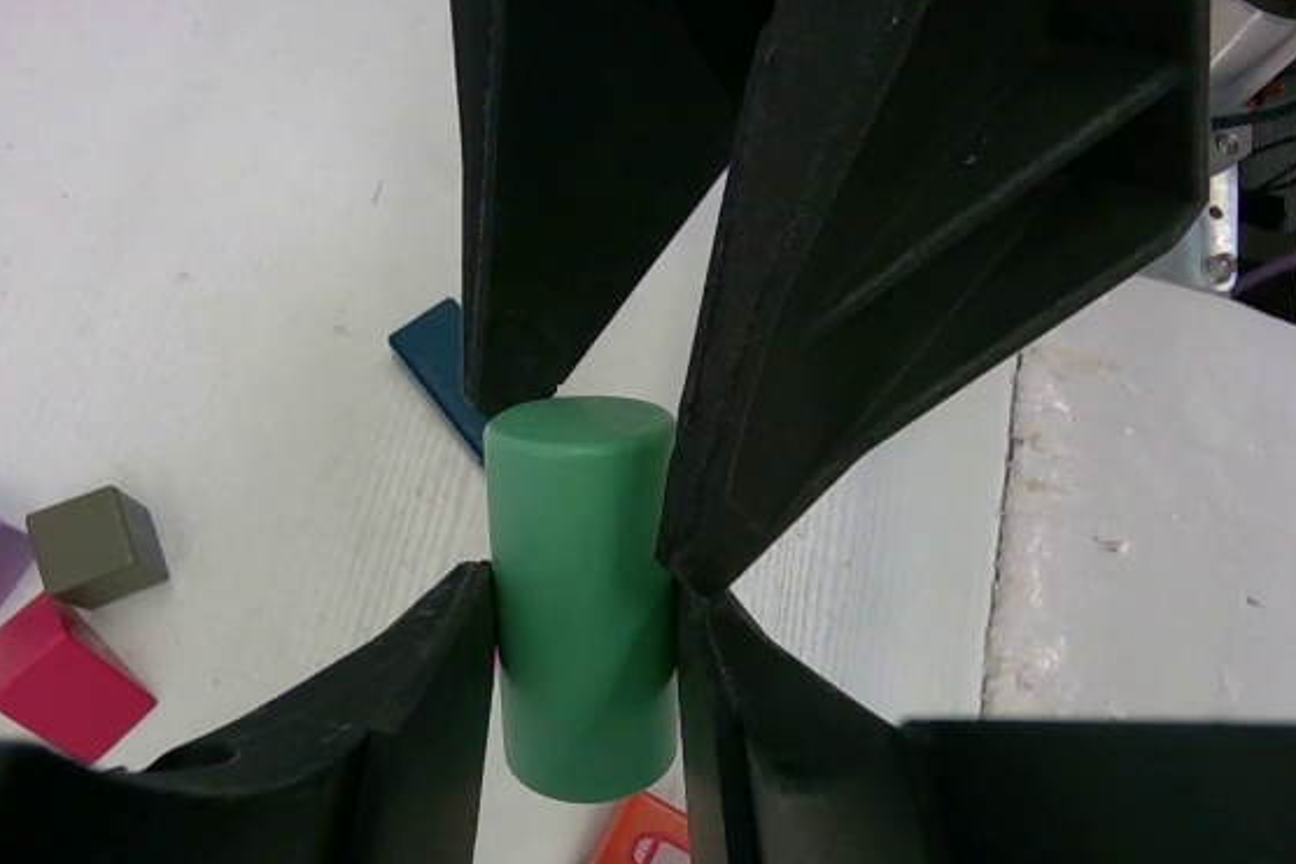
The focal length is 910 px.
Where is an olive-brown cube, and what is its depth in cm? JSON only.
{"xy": [96, 548], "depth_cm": 28.9}
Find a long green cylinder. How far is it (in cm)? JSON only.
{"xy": [574, 466], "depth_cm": 12.4}
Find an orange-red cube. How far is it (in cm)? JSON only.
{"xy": [642, 860], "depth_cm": 27.5}
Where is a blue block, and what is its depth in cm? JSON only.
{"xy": [430, 343], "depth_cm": 33.6}
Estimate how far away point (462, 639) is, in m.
0.121
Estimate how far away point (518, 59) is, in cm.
12.1
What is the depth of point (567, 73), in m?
0.127
